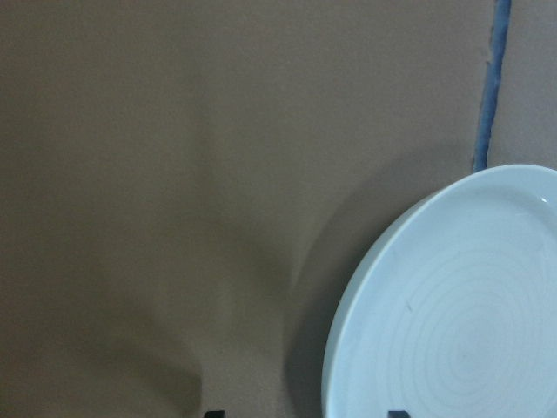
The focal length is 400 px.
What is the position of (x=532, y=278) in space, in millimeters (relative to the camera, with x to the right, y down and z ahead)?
(136, 36, 216)

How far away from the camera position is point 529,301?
0.713 ft

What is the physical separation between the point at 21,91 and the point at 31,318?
0.073 m

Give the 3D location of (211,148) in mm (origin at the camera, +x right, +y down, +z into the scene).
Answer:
(-24, -23, 148)

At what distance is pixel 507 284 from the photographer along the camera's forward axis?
210 millimetres

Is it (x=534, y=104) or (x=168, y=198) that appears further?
(x=534, y=104)

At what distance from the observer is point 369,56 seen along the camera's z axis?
16.7 centimetres

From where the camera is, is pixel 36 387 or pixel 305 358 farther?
pixel 305 358

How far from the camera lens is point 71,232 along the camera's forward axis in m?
0.134

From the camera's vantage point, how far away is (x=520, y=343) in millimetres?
218

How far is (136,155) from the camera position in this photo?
139 millimetres

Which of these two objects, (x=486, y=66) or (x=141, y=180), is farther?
(x=486, y=66)

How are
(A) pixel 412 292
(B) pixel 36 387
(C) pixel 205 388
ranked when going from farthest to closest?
(A) pixel 412 292, (C) pixel 205 388, (B) pixel 36 387

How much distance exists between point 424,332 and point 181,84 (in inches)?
6.03

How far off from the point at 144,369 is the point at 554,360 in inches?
8.85

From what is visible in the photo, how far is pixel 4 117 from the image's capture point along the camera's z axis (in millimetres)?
124

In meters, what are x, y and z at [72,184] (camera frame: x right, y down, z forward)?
(-0.068, -0.009, 0.133)

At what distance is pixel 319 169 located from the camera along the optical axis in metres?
0.165

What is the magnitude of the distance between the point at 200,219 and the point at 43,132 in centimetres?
5.8

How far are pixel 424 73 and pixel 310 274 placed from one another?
3.99 inches

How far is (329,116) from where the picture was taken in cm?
16.4

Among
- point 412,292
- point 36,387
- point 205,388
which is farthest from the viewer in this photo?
point 412,292

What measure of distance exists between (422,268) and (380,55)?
0.316 feet
